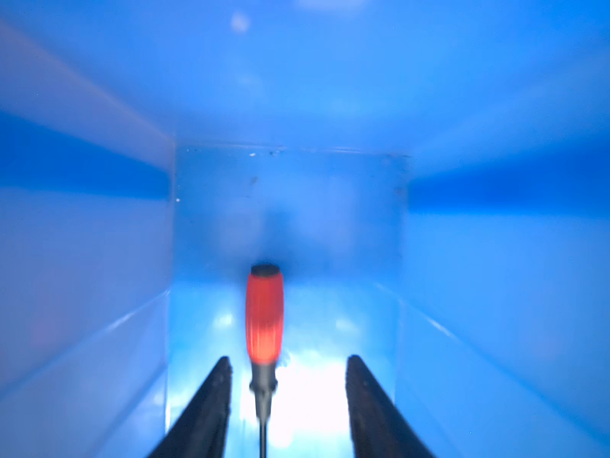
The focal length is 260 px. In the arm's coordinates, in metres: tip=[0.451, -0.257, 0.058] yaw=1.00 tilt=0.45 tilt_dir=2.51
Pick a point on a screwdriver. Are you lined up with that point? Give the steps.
Screwdriver: pixel (264, 317)
Spot straight below the gripper: (287, 321)
Offset right in the picture ≈ -0.011 m
Offset up in the picture ≈ 0.010 m
Picture right, in the arm's axes = (cos(yaw), sin(yaw)) = (cos(1.00), sin(1.00)) = (0.540, 0.841)
Picture up, in the arm's axes = (-sin(yaw), cos(yaw)) = (-0.841, 0.540)
Move = offset right × picture right + offset up × picture up = -0.011 × (0.540, 0.841) + 0.010 × (-0.841, 0.540) = (-0.014, -0.004) m
Goal = tip + move = (0.451, -0.257) + (-0.014, -0.004) = (0.437, -0.261) m
Length of the move = √((-0.014)² + (-0.004)²) = 0.015 m
Lined up (within 0.02 m)? 0.015 < 0.02, so yes
